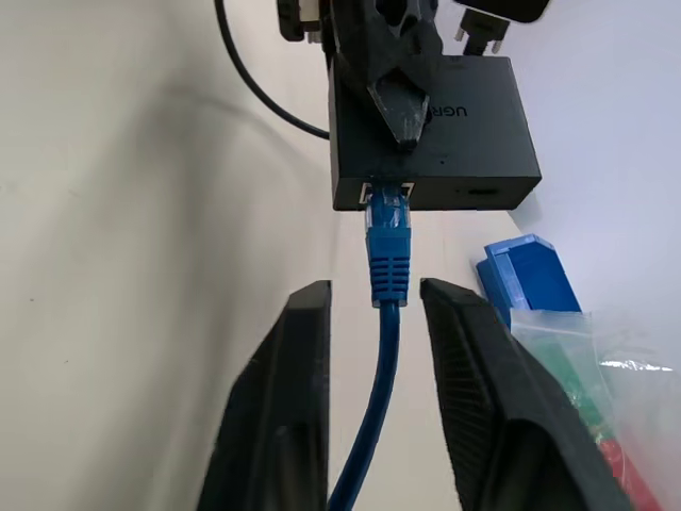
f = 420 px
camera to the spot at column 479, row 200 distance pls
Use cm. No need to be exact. Somewhere near 14 centimetres.
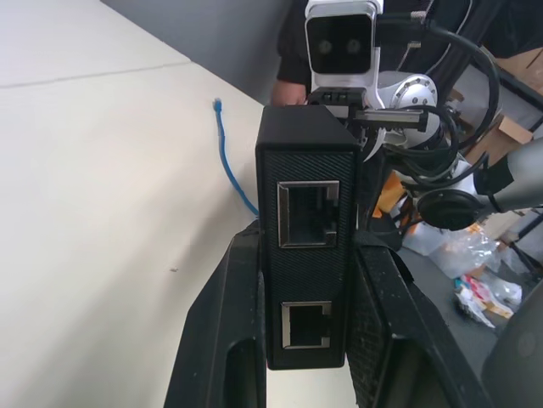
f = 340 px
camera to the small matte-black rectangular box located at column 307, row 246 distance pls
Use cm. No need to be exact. Somewhere near 7 centimetres.
